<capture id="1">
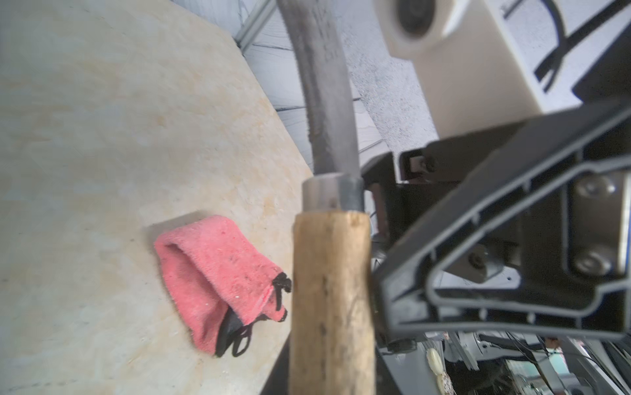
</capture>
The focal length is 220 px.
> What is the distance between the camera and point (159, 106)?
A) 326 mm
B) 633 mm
A
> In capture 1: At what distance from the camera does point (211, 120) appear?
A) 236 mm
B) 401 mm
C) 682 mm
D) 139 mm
B
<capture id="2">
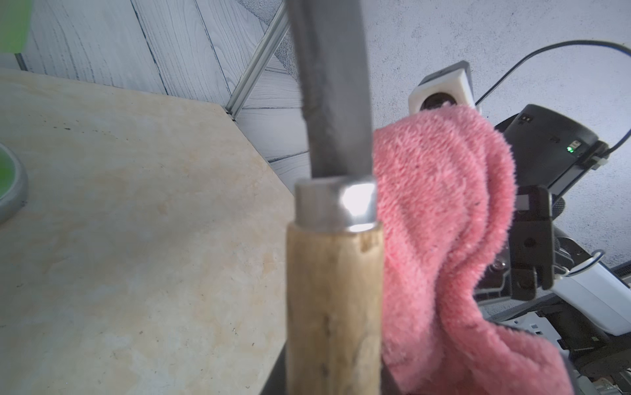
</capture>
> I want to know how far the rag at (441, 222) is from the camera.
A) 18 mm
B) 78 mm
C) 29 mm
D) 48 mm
B
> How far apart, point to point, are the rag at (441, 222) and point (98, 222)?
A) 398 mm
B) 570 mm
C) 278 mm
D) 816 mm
A
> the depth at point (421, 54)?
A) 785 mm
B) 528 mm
B
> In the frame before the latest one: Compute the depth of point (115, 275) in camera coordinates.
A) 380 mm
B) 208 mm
B
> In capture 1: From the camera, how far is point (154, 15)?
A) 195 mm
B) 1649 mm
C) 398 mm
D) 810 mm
C
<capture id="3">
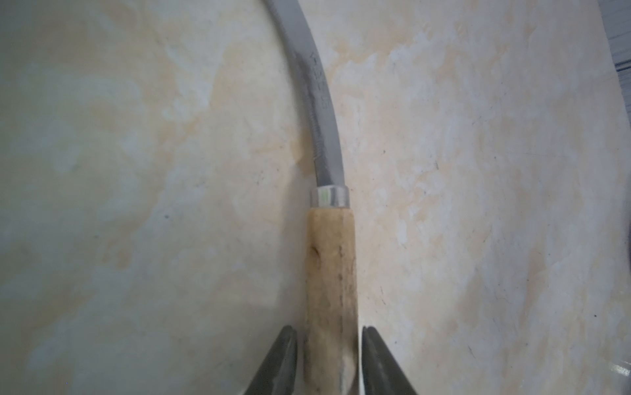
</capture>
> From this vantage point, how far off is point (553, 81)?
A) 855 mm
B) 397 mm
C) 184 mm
C
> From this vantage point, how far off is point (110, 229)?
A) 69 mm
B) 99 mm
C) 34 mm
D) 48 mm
A
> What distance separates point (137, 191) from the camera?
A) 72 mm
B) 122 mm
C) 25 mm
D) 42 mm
A
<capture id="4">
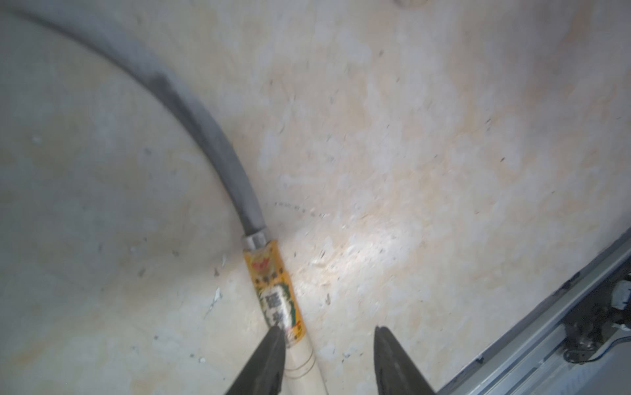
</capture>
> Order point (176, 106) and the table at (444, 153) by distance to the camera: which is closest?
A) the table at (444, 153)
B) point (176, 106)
B
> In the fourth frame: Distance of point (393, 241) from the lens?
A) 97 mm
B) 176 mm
B
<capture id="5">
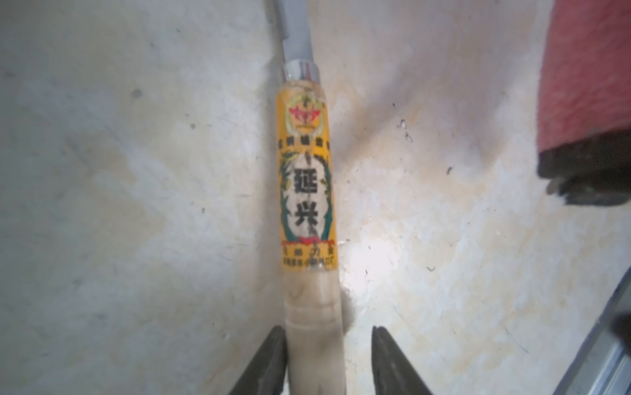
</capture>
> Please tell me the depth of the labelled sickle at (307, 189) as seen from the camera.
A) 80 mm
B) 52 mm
A
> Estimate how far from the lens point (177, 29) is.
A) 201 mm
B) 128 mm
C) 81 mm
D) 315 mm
C
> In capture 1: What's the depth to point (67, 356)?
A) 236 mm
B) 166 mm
B
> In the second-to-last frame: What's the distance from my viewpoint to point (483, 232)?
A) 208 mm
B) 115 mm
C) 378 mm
A
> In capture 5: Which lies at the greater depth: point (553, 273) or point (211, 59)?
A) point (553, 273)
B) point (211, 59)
A
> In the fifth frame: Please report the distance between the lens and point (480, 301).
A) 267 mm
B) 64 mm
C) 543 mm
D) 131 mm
D
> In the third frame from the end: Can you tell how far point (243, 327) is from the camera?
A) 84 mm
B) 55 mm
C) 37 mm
A
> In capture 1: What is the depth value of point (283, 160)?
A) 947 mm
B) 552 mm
B
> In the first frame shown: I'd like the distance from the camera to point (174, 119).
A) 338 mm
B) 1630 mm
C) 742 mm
A
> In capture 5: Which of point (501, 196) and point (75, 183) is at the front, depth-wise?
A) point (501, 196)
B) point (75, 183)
B
